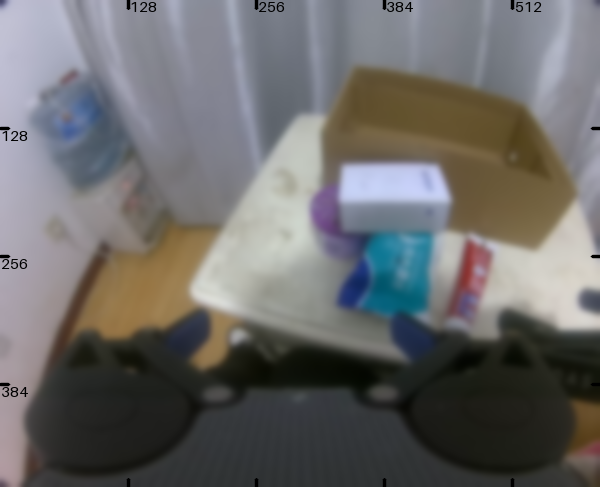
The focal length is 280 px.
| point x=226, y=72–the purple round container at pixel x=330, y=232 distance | 45.6 centimeters. |
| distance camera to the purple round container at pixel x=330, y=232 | 26.0 centimeters. |
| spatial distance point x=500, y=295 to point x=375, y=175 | 20.6 centimeters. |
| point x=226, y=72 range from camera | 49.8 centimeters. |
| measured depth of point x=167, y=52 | 47.2 centimeters. |
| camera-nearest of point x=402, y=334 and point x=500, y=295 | Point x=402, y=334. |
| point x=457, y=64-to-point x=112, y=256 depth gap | 64.3 centimeters. |
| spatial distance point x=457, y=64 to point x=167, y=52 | 61.5 centimeters. |
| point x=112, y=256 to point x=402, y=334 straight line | 127.7 centimeters. |
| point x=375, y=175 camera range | 23.5 centimeters. |
